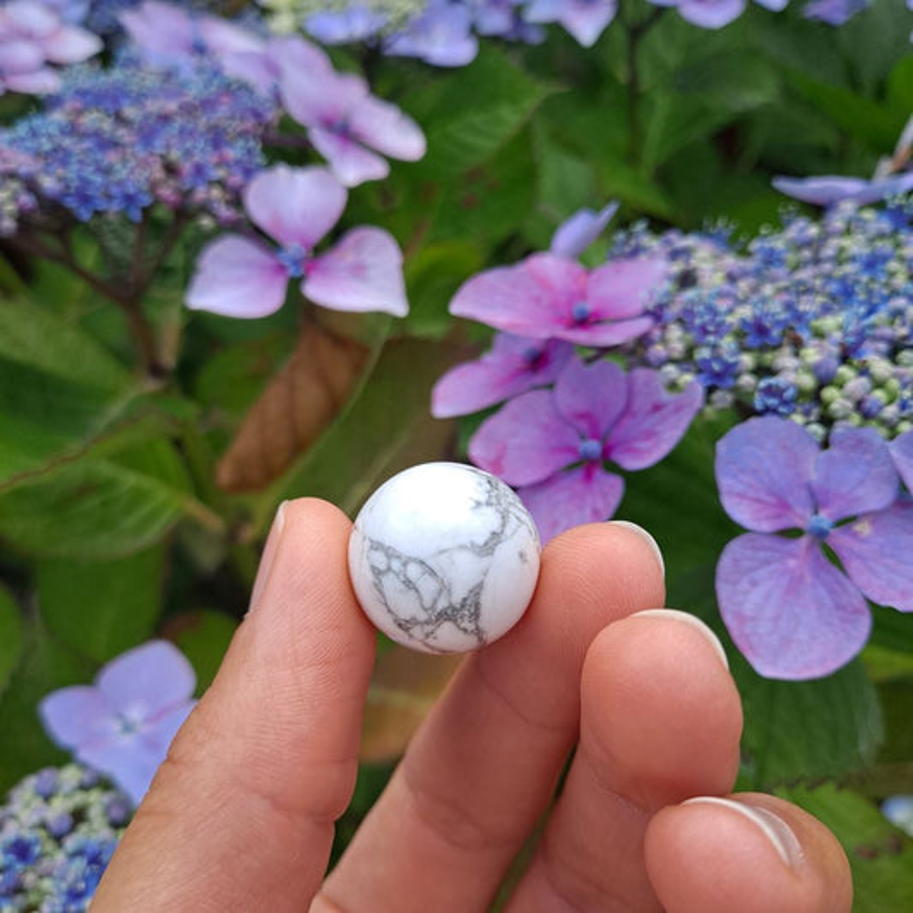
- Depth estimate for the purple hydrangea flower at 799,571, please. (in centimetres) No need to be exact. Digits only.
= 26
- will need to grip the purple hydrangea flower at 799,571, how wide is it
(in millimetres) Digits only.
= 41
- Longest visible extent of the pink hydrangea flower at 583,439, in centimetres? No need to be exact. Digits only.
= 4
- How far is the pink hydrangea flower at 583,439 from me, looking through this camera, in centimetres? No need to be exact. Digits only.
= 29
